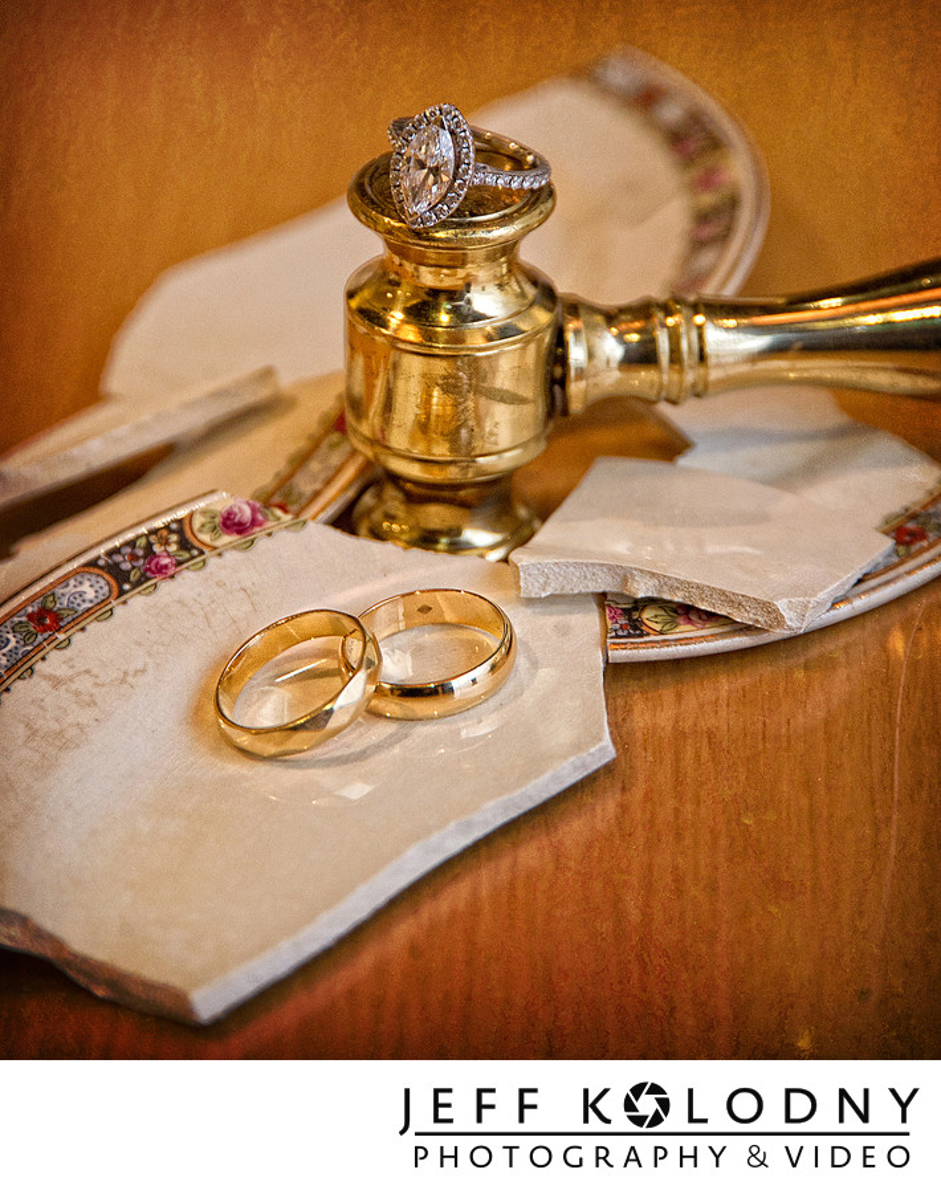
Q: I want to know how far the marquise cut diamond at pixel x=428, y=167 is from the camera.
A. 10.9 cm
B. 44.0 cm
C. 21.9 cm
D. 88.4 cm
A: C.
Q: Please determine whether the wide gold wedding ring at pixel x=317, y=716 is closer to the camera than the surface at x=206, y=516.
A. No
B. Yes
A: B.
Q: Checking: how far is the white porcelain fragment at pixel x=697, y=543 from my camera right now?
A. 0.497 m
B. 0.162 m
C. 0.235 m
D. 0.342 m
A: C.
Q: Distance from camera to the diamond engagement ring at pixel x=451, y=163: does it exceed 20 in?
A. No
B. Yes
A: A.
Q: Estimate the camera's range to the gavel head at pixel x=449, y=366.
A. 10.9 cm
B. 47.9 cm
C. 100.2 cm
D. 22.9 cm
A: D.
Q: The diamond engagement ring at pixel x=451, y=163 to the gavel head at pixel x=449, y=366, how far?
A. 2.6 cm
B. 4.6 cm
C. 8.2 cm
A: A.
